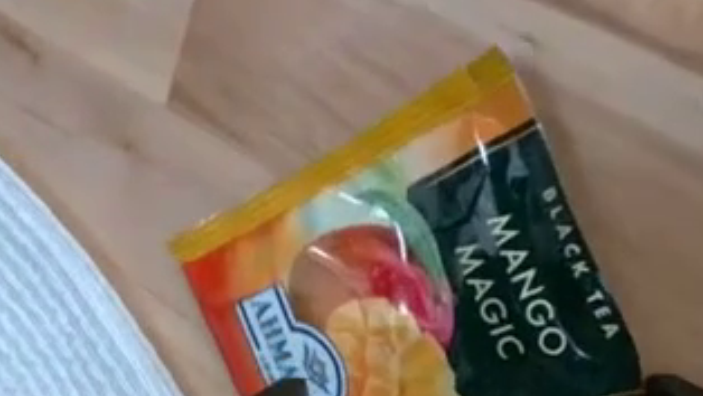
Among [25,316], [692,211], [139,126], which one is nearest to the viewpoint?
[692,211]

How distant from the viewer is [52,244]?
0.499ft

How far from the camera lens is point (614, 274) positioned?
0.098 m

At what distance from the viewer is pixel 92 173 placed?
145 mm

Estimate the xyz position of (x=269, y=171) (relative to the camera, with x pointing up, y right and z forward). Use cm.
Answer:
(0.4, -1.3, 12.5)

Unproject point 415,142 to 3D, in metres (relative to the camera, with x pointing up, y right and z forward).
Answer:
(0.008, 0.010, 0.110)

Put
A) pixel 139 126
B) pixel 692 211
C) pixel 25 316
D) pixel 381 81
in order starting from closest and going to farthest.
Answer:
pixel 692 211
pixel 381 81
pixel 139 126
pixel 25 316

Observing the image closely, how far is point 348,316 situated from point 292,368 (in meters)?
0.016

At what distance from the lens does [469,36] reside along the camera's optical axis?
105mm

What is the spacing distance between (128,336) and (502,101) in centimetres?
8.8

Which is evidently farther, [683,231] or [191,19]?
[191,19]

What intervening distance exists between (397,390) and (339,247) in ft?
0.083

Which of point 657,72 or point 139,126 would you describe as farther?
point 139,126

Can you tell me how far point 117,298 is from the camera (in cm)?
14.6

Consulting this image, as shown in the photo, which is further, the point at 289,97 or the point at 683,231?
the point at 289,97

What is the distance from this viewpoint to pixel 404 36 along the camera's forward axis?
11.0 cm

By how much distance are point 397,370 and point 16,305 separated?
0.090 meters

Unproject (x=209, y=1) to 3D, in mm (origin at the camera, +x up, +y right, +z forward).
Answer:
(32, -23, 127)

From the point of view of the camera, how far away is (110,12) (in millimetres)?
137

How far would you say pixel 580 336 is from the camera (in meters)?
0.100

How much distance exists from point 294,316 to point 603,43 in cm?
6.6

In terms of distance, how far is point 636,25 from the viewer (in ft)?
0.307

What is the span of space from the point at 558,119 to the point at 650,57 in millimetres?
14
